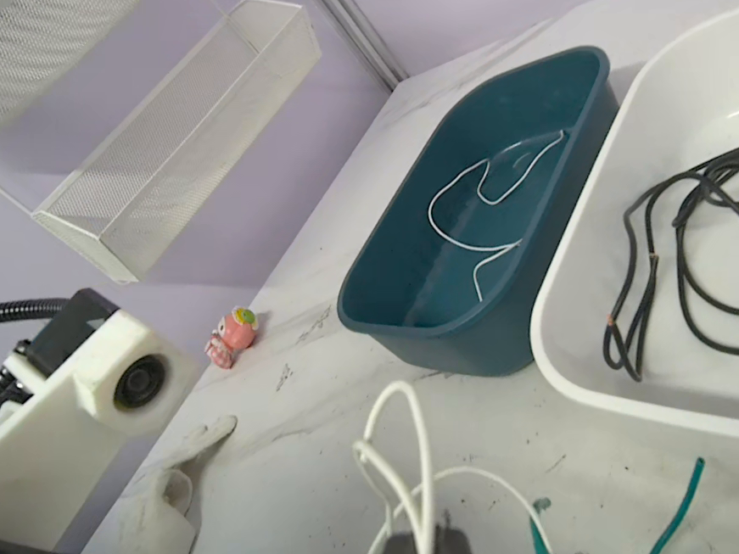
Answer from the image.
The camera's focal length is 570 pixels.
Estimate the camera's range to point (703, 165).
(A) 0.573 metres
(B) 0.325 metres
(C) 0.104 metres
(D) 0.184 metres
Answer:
(B) 0.325 metres
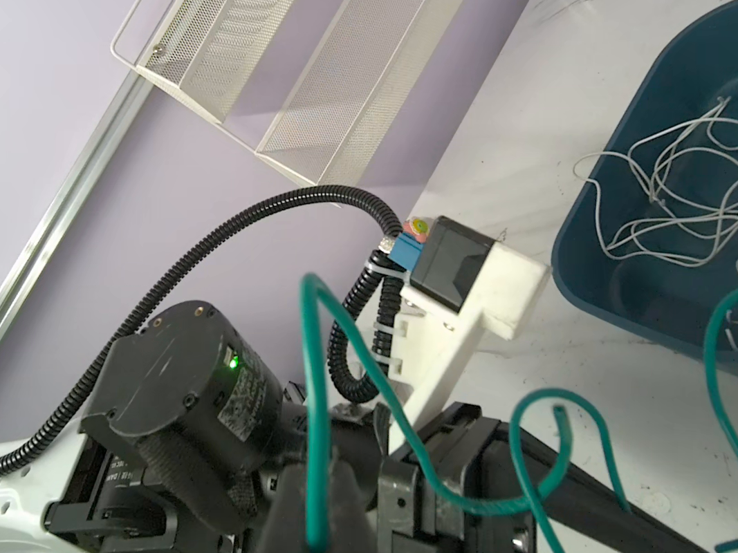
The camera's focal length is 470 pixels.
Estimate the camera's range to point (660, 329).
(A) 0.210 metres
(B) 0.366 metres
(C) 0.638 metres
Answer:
(B) 0.366 metres
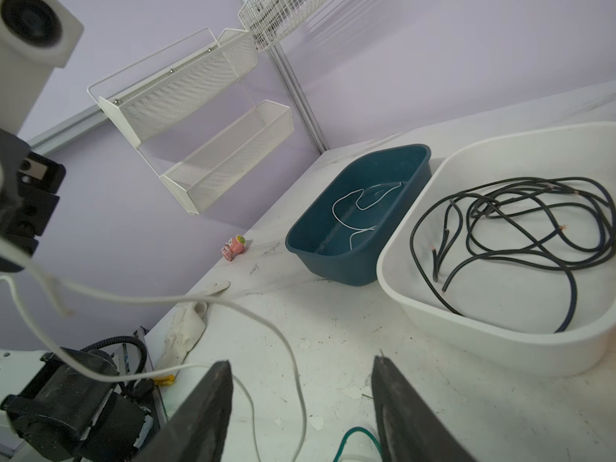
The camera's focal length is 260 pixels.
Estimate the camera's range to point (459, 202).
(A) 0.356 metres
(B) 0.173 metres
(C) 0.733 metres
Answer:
(A) 0.356 metres
